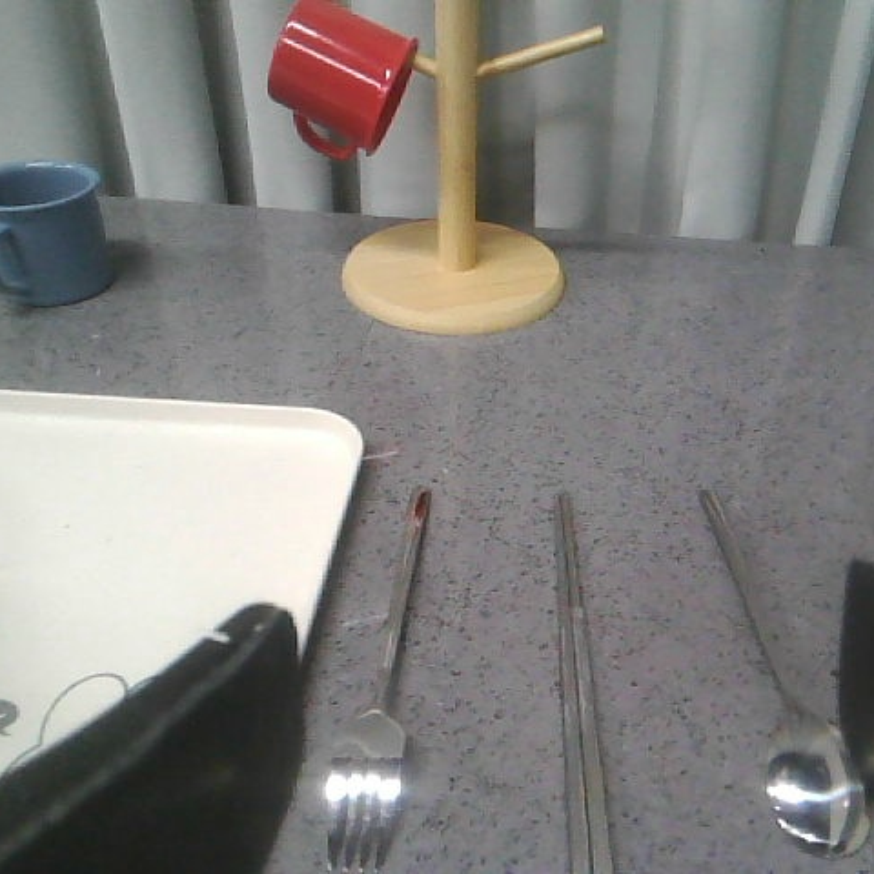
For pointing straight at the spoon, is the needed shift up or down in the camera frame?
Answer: down
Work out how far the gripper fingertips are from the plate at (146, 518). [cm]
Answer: 35.1cm
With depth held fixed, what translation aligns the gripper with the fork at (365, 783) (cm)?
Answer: left 7.0cm, then down 15.6cm
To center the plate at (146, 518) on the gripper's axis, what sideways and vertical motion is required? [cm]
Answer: left 19.3cm, then down 11.7cm
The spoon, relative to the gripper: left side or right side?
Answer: right
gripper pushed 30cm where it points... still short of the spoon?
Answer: no
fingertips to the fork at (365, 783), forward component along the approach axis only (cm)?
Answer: 14.7cm
